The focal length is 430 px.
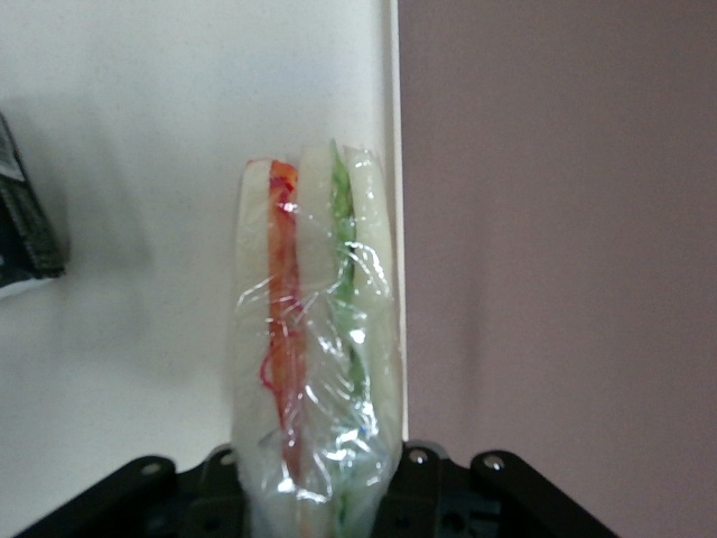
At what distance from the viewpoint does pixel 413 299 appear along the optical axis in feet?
0.663

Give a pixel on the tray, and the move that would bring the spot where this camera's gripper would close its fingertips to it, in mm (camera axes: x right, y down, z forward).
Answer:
(136, 157), offset (-84, -100, 22)

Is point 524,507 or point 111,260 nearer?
point 524,507

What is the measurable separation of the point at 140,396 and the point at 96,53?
5.59 inches

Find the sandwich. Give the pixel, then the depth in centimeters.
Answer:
(315, 359), 12.1 centimeters

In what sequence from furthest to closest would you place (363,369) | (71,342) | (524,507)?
(71,342), (363,369), (524,507)

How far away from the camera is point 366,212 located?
0.481ft

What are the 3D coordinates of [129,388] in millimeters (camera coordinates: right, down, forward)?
(-98, 50, 179)

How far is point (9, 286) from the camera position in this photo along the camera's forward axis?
5.78 inches

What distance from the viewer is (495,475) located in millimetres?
100

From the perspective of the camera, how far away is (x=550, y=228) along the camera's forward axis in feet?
0.703

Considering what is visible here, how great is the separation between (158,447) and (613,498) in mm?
227

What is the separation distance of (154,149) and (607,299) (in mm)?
227

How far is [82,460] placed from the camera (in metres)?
0.176

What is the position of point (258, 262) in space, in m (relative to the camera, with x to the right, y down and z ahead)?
(-0.032, -0.002, 0.133)

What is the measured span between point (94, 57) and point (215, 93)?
49 millimetres

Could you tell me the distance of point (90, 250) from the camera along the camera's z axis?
175mm

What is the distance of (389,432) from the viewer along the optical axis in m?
0.116

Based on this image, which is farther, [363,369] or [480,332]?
[480,332]
